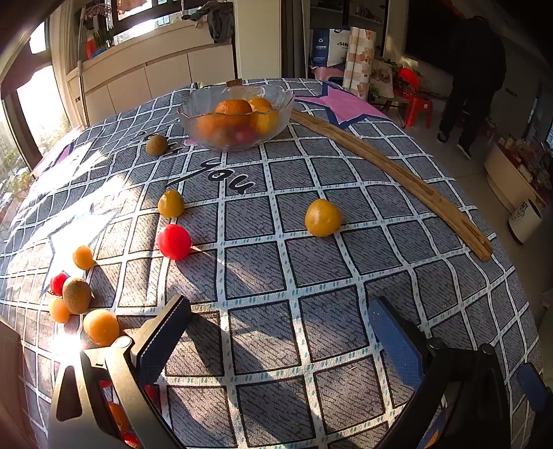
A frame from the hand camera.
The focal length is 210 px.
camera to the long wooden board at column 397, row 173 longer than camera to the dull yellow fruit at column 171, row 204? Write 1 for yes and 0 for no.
1
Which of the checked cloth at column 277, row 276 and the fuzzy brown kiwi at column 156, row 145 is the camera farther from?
The farther one is the fuzzy brown kiwi.
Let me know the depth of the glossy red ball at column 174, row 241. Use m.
0.119 m or so.
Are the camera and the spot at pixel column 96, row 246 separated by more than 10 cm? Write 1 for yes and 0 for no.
1
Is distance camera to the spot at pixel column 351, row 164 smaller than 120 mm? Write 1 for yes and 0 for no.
0
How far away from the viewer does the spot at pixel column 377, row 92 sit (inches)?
It's about 52.6 in away.
